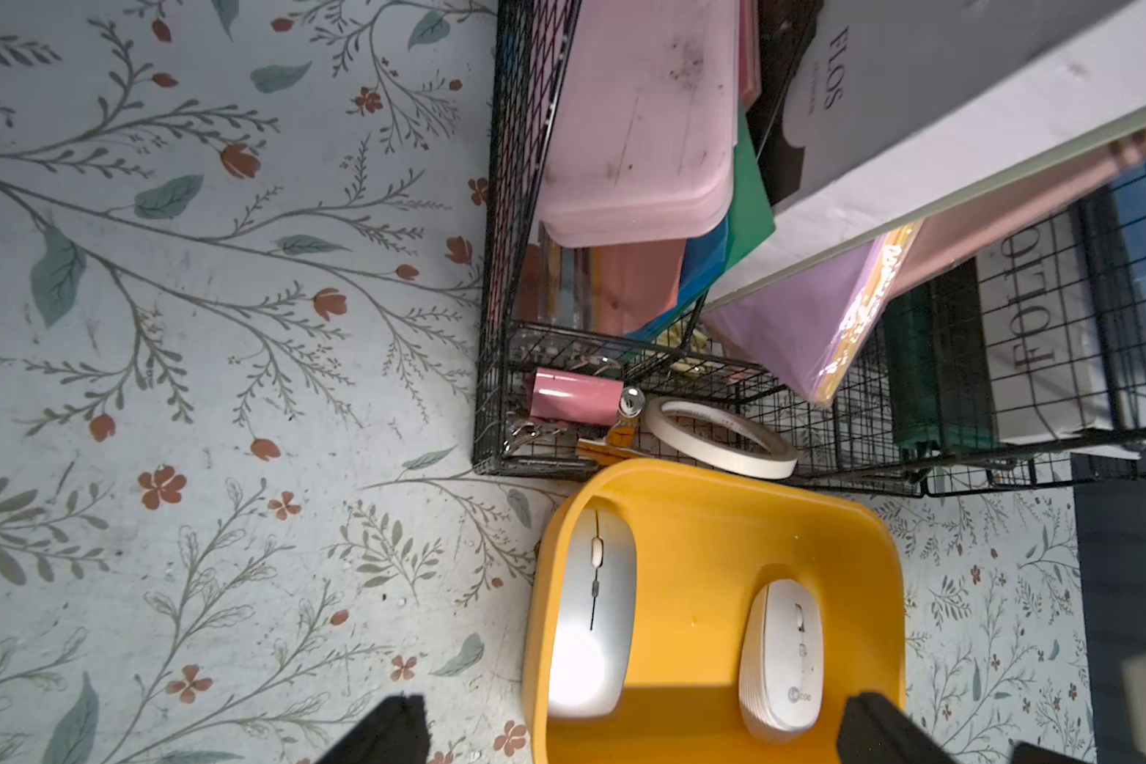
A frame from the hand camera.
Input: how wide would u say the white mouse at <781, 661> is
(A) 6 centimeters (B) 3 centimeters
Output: (A)
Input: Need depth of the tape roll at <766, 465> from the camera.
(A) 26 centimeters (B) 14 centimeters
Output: (A)
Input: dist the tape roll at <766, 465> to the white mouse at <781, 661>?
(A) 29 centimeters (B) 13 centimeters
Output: (B)
